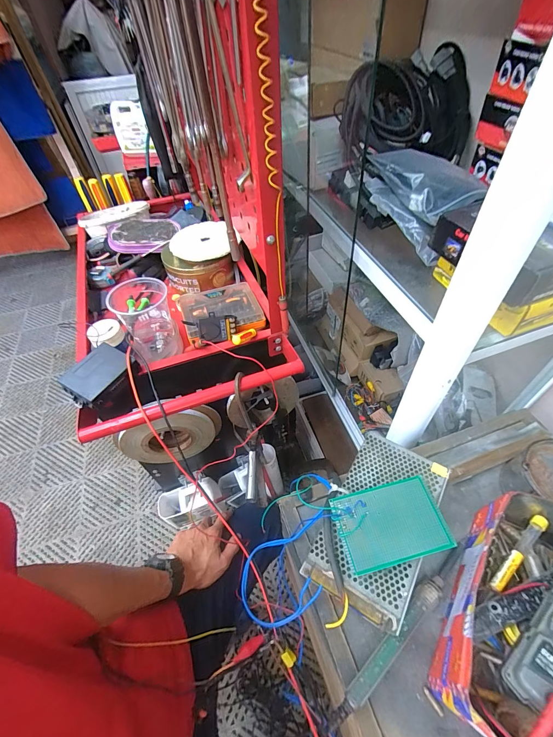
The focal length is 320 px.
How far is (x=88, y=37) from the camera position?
1.906 metres

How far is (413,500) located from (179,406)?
341mm

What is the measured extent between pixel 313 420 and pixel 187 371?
0.553 metres

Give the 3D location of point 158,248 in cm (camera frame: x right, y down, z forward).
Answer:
(-26.8, -26.9, 73.7)

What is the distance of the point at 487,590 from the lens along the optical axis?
1.085ft

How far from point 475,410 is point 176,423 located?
59.0cm

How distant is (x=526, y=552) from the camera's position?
1.157 ft

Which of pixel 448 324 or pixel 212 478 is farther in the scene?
pixel 212 478

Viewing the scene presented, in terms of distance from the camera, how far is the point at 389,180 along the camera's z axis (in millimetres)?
541

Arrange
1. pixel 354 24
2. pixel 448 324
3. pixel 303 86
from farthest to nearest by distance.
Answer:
pixel 303 86 > pixel 354 24 > pixel 448 324

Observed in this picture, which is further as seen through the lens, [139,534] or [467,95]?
[139,534]

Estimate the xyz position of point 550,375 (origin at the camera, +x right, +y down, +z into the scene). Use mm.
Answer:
(465, 14, 534)

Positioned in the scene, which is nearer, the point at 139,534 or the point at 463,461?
the point at 463,461

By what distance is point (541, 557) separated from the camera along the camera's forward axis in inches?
13.57

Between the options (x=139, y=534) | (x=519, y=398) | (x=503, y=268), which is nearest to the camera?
(x=503, y=268)

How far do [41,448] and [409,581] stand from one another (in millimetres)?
1430

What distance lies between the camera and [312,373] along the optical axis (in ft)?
3.789

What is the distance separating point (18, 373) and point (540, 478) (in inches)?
75.75

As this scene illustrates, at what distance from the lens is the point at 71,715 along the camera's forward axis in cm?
27.5

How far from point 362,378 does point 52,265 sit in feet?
6.733

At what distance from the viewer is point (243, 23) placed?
1.044 ft

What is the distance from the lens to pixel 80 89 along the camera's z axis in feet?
5.972

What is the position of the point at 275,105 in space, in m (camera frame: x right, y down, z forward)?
(-0.001, -0.256, 0.322)
